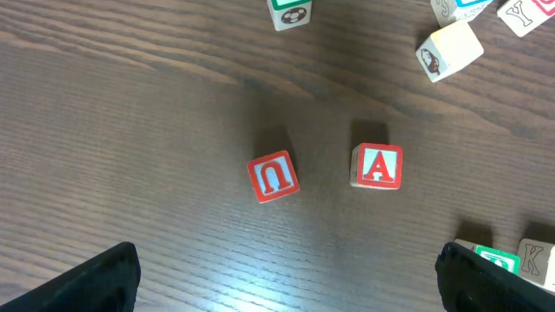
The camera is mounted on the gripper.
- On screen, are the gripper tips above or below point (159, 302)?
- above
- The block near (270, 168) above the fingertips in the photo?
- yes
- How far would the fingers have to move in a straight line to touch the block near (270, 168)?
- 125 millimetres
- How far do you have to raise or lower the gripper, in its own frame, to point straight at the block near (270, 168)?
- down by 35 millimetres
